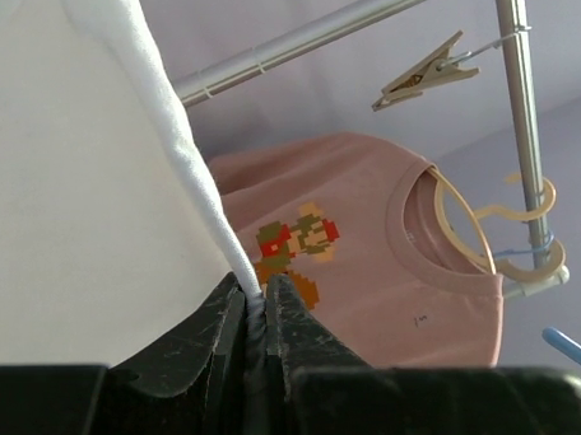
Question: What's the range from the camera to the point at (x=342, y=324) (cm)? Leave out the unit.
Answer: 52.9

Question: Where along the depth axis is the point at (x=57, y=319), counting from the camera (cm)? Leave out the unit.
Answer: 17.7

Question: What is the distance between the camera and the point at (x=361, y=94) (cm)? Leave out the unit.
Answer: 76.2

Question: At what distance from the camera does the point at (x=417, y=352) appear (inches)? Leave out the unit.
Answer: 19.2

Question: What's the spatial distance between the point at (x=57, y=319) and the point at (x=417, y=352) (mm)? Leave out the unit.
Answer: 386

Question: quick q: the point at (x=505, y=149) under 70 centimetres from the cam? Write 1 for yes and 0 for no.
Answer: 0

